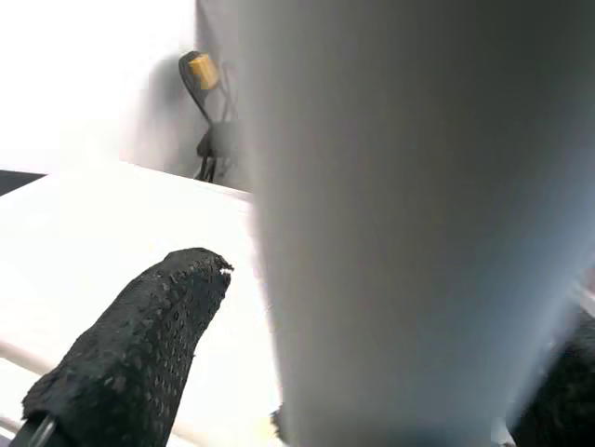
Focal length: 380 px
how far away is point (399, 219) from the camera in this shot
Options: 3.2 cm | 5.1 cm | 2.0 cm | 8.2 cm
5.1 cm
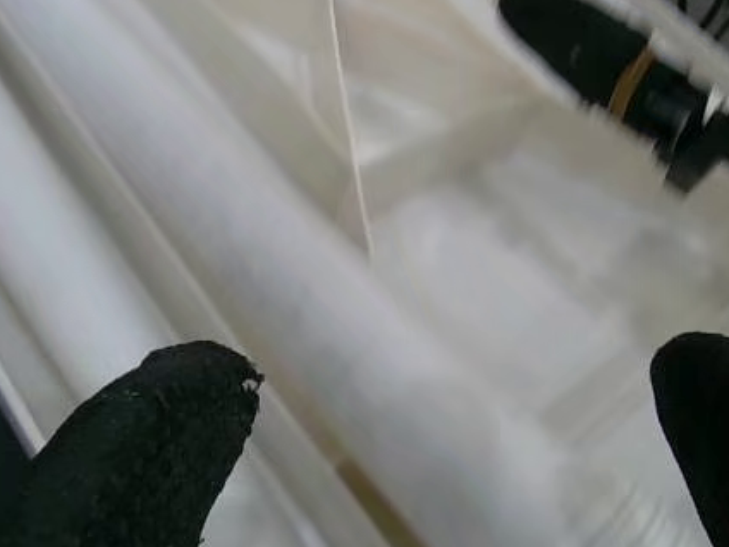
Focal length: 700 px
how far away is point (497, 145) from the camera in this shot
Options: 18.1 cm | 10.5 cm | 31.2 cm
31.2 cm
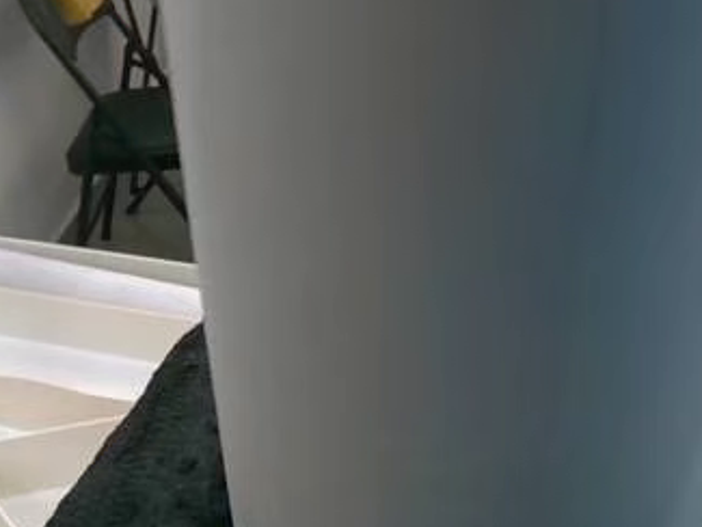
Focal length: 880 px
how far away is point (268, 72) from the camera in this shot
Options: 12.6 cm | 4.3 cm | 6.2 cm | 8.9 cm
6.2 cm
